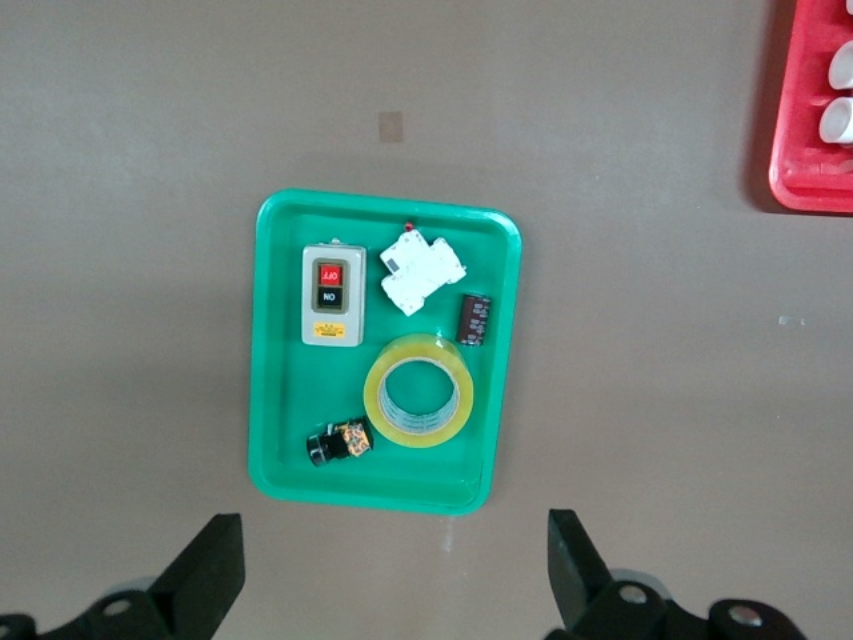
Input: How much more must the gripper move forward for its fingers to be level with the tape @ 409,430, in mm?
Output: 363
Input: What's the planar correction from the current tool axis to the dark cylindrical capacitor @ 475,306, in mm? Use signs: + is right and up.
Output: (55, 50)
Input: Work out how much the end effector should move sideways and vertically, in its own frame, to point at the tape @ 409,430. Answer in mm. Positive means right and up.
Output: (-12, -77)
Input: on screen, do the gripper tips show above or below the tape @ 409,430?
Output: below
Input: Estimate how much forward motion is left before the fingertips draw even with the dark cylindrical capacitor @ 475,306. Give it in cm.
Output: 36.5
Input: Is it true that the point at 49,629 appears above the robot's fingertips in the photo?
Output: no
